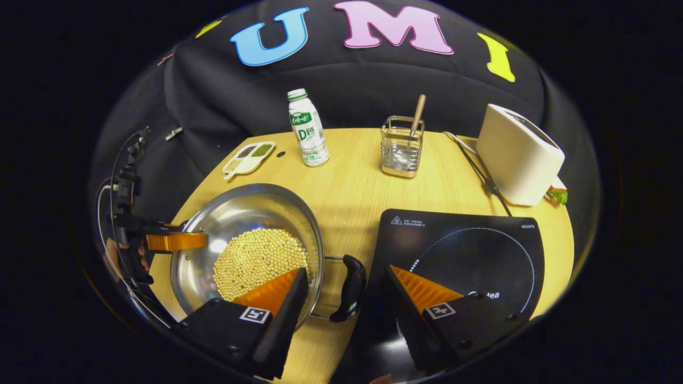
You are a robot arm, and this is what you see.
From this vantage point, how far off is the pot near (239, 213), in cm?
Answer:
25.9 cm.
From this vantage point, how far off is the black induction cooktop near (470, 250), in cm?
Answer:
16.0 cm.
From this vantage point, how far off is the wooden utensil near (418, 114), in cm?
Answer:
30.2 cm.
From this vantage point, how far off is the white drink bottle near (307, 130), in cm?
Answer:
33.9 cm.
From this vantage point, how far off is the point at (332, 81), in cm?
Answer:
48.1 cm.
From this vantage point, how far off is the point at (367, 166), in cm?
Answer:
39.2 cm.
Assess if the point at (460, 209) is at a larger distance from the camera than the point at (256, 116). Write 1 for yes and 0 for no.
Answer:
0
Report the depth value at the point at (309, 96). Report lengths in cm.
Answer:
53.5 cm.
